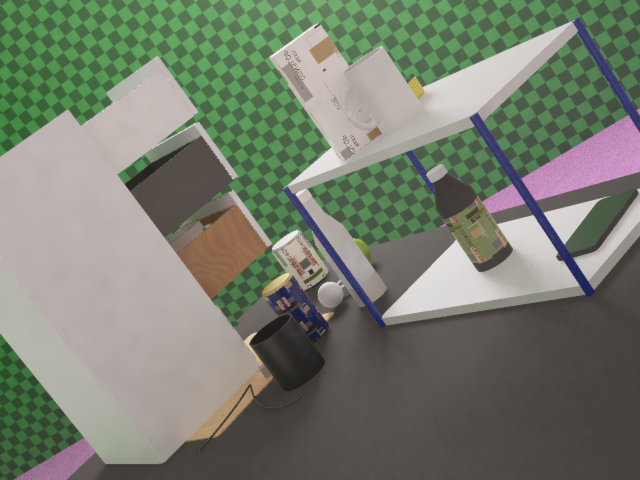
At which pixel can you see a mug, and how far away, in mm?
(380, 93), 1587 mm

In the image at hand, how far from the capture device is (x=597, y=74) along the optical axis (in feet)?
15.49

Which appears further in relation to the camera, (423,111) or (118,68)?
(118,68)

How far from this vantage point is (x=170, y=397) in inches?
76.65

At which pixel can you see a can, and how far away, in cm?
[300,260], 229.8 cm

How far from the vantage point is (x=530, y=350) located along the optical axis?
141.1cm

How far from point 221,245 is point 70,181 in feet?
1.02

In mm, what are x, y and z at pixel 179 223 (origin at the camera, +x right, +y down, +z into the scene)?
(-255, -30, 2035)

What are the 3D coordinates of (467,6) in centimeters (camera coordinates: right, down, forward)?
(61.9, -97.9, 470.0)

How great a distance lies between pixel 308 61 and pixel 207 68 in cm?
339.4

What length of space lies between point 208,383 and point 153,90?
543mm

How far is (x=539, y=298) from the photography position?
4.997 ft

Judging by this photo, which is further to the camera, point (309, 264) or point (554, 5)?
point (554, 5)

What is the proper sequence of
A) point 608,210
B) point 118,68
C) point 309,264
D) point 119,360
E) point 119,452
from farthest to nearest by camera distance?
1. point 118,68
2. point 309,264
3. point 119,452
4. point 119,360
5. point 608,210

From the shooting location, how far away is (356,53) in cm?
483.5

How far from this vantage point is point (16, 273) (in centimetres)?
183.6

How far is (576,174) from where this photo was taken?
4505mm

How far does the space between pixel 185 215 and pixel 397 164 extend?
3010 millimetres

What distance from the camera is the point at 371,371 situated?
5.552 ft
